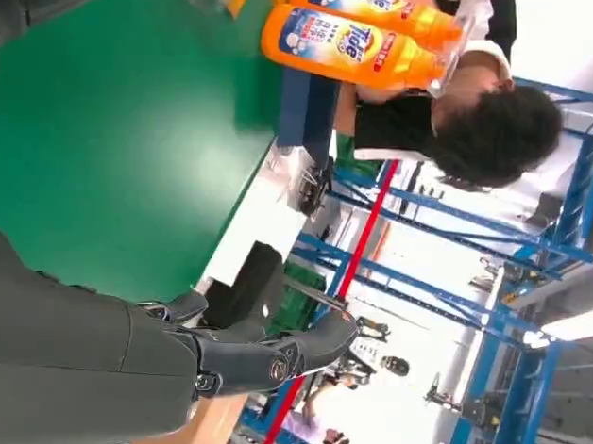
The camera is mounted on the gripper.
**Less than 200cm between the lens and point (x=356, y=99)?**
Yes

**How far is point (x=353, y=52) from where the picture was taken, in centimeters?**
It's about 60.9cm away.

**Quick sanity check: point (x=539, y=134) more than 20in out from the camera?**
Yes

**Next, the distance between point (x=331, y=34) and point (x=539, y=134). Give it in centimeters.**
Approximately 43.3cm.

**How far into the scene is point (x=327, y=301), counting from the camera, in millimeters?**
Around 2436mm.

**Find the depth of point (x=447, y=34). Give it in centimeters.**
Roughly 64.8cm.

